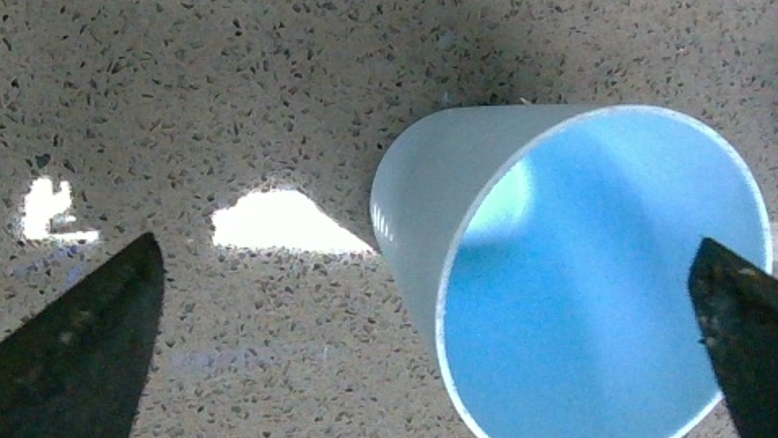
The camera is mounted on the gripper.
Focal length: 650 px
What is the fingertip distance to the light blue tapered plastic cup located at (542, 230)? Tell me briefly. Answer: The fingertips are 10.4 cm from the light blue tapered plastic cup located at (542, 230).
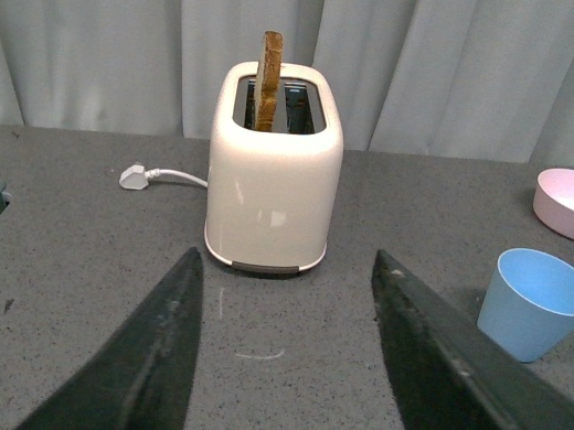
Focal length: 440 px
What is the fingertip distance to the light blue tapered plastic cup? Tell me briefly. Answer: The fingertips are 37.0 cm from the light blue tapered plastic cup.
